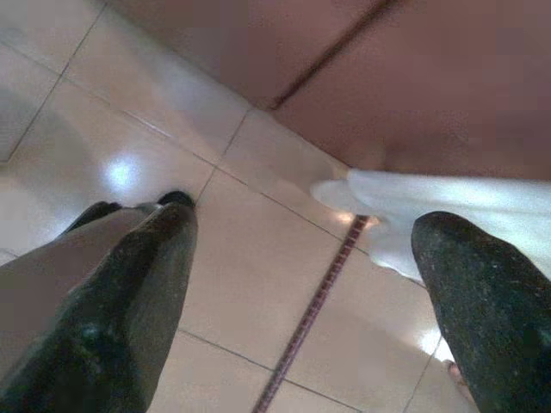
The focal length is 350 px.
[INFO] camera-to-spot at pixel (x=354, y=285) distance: 724 mm
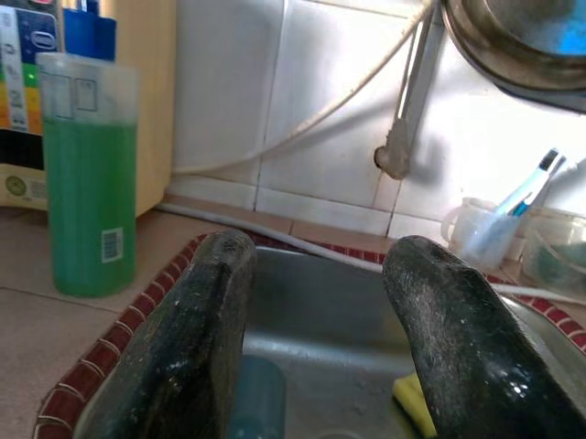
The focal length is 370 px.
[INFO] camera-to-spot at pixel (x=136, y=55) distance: 324 mm
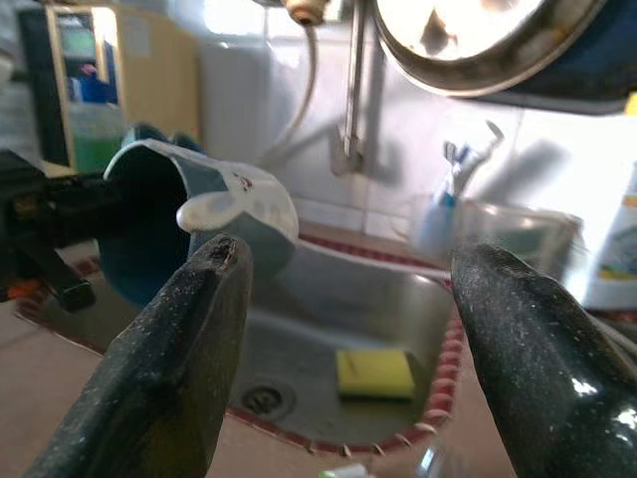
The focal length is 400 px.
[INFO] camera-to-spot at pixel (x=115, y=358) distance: 58 mm
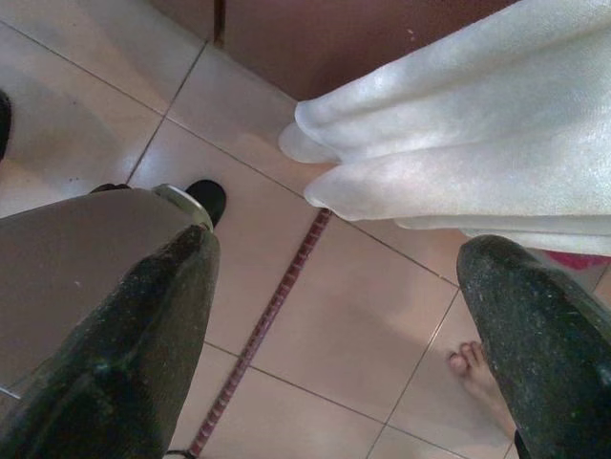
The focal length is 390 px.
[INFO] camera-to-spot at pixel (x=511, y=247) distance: 86 mm
